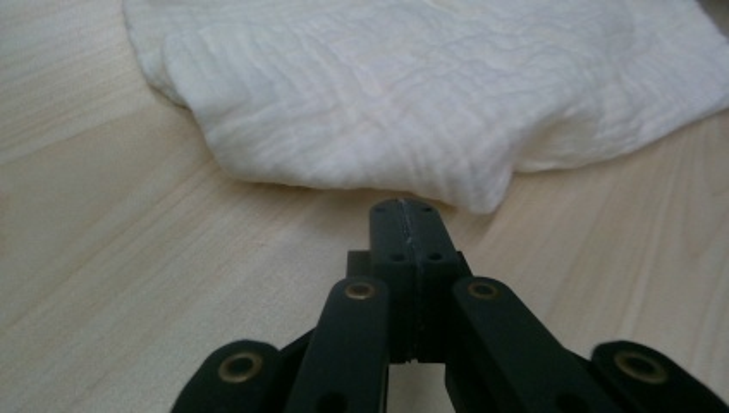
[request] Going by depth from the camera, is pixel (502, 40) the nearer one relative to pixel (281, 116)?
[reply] No.
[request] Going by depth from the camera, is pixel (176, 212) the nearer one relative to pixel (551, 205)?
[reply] Yes.
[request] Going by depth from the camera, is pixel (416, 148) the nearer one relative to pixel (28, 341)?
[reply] No.
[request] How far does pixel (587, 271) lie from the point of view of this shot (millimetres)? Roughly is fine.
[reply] 134 mm.
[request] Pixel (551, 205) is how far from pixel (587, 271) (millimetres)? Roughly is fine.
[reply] 27 mm.
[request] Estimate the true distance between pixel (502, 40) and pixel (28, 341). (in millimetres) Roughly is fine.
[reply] 208 mm.
